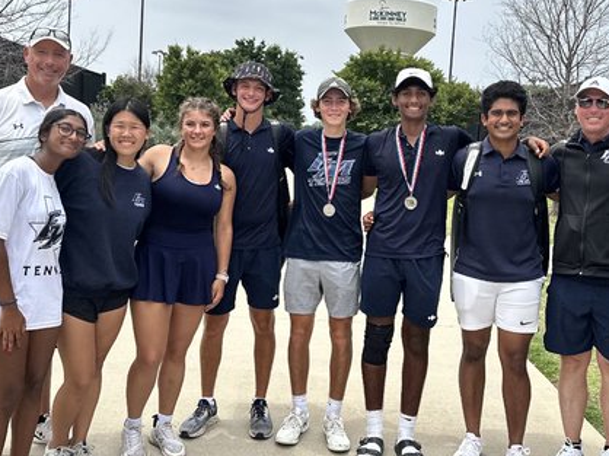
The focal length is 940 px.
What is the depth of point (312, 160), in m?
4.60
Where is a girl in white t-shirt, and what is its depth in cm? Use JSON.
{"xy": [19, 311], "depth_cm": 345.9}
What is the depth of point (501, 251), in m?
4.25
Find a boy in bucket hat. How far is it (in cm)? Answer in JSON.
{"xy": [251, 239], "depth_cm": 466.4}
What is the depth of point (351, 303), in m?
4.60
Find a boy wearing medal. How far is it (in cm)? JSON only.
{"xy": [405, 258], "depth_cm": 439.8}
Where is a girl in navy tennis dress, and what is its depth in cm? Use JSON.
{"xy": [177, 273], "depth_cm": 416.5}
